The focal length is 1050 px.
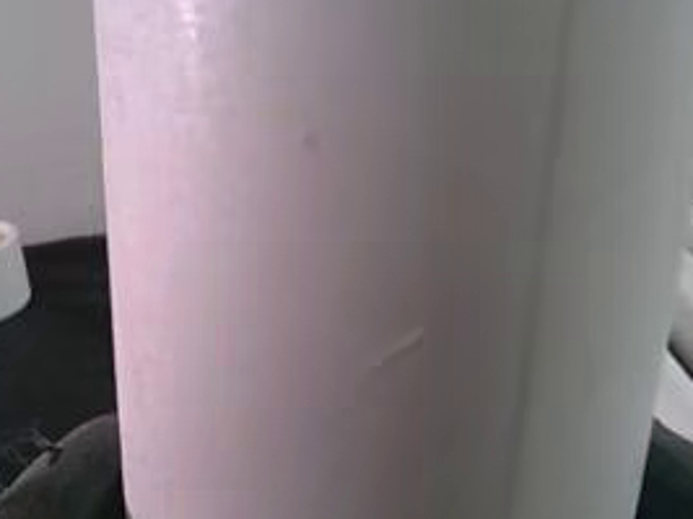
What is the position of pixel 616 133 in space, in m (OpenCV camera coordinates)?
(0.015, -0.007, 0.060)

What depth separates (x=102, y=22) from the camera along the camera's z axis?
65mm

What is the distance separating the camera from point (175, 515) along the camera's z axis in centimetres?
6.5

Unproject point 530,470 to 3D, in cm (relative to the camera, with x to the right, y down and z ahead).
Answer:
(1.1, 1.2, 6.1)

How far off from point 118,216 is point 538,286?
0.027 m

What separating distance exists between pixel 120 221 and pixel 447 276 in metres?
0.022

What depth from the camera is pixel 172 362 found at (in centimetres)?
6.3

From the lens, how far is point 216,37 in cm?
5.8

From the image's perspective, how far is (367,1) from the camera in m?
0.056

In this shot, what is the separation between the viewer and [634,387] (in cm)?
6.5

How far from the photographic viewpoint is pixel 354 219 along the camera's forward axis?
0.058 meters

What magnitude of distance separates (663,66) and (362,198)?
0.019 metres

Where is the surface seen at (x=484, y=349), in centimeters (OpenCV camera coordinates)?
(0.8, 0.5, 5.9)

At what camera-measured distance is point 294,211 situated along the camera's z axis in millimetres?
58

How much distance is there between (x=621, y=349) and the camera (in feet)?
0.207
